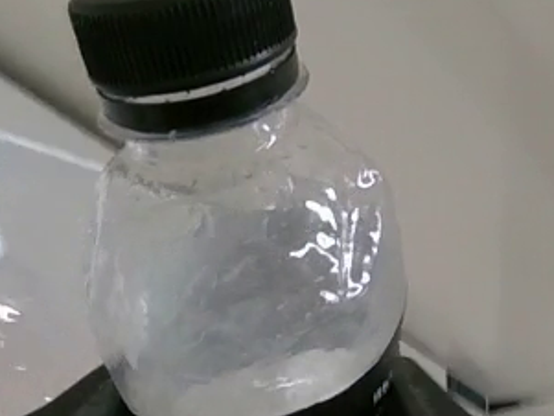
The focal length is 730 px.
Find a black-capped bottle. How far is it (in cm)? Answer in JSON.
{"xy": [242, 284], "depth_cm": 10.6}
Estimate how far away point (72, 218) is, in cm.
31.7
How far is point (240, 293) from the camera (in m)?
0.11
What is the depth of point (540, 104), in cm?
58.7
